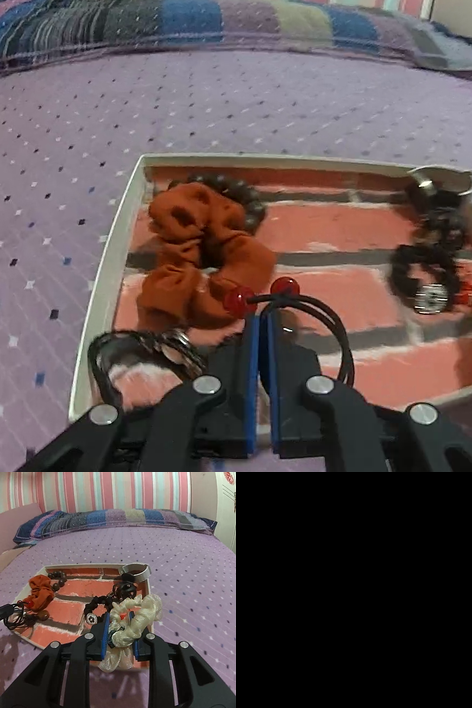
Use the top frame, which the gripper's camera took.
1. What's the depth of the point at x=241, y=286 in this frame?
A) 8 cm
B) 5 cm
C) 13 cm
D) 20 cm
D
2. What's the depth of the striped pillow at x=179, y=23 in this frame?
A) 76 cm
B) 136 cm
A
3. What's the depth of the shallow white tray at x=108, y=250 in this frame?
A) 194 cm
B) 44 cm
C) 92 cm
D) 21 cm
D
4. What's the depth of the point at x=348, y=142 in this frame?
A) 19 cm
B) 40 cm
B
